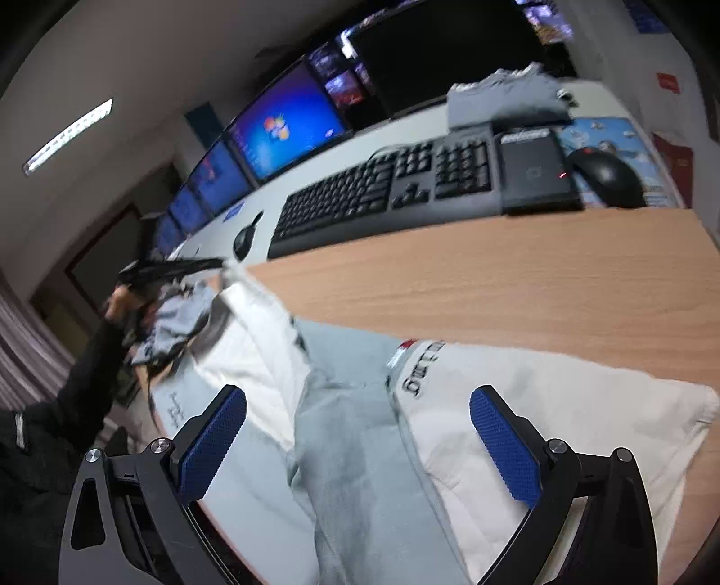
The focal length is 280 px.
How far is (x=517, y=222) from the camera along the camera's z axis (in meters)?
0.237

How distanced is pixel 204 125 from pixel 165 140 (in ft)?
2.229

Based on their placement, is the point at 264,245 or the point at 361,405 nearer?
the point at 361,405

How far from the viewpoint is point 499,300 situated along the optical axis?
18.8 cm

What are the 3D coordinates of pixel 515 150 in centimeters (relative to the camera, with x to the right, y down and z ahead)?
(18.9, -18.7, 25.5)

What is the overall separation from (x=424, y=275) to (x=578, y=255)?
0.475 feet

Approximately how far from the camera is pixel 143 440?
64.89 inches

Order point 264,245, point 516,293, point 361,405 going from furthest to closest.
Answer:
point 264,245
point 516,293
point 361,405

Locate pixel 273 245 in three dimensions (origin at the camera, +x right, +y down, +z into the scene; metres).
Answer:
(-0.172, -0.122, 0.534)

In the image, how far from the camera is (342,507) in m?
0.102

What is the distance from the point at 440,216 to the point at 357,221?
0.131 metres

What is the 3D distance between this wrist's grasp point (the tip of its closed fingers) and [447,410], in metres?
0.050

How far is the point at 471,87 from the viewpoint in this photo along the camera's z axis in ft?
1.226

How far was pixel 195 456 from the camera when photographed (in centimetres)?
6.7

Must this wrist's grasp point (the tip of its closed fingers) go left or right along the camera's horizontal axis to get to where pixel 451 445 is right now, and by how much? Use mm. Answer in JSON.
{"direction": "right", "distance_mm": 45}

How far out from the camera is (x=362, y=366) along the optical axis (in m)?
0.185

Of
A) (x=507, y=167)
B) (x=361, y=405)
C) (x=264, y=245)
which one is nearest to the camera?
(x=361, y=405)

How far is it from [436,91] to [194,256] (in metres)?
1.140

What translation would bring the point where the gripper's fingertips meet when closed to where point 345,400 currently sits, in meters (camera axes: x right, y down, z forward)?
(-0.008, 0.019, 0.027)

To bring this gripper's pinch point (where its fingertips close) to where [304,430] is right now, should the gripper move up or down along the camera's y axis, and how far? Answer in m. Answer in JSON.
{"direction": "down", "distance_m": 0.034}

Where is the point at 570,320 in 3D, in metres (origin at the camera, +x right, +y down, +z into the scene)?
(0.139, 0.009, 0.143)

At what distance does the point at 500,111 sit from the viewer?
0.286 m

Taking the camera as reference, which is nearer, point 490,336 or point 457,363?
point 457,363

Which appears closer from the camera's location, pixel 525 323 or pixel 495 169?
pixel 525 323

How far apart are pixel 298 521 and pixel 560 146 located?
16.71 inches

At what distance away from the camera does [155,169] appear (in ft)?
9.543

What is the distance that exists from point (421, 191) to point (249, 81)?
16.177 ft
